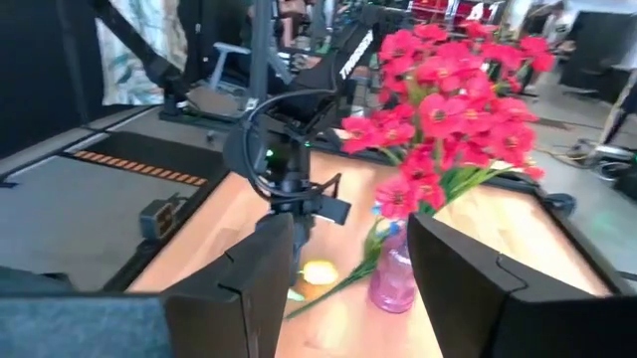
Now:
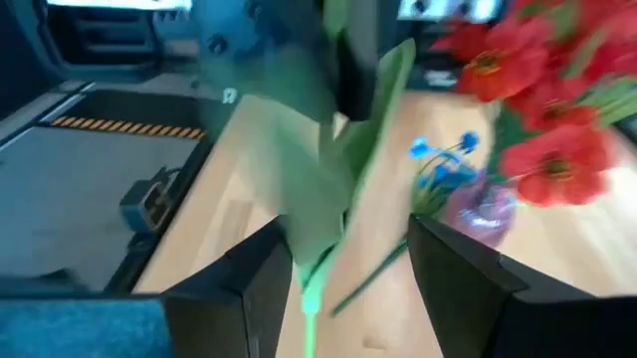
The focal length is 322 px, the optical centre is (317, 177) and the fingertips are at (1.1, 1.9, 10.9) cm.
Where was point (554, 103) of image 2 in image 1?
[420, 167]
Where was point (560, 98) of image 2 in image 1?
[424, 165]
